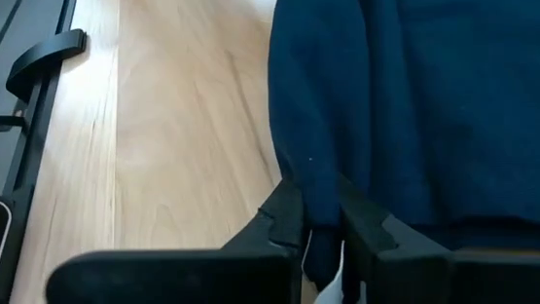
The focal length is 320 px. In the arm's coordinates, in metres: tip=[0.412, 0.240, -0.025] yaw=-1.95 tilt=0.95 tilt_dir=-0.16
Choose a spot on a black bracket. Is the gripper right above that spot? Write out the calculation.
Black bracket: at (40, 59)
Spot straight below the gripper: (318, 183)
Gap right in the picture ≈ -0.143 m
Gap up in the picture ≈ 0.079 m
Picture right, in the arm's axes = (cos(yaw), sin(yaw)) = (cos(-1.95), sin(-1.95)) = (-0.370, -0.929)
Picture up, in the arm's axes = (-sin(yaw), cos(yaw)) = (0.929, -0.370)
Move = gap right · picture right + gap up · picture up = -0.143 · (-0.370, -0.929) + 0.079 · (0.929, -0.370) = (0.126, 0.104) m
Target = tip + move = (0.412, 0.240) + (0.126, 0.104) = (0.538, 0.344) m
Length of the move = √(0.126² + 0.104²) = 0.163 m
Lined up (within 0.02 m)? 0.163 ≥ 0.02, so no
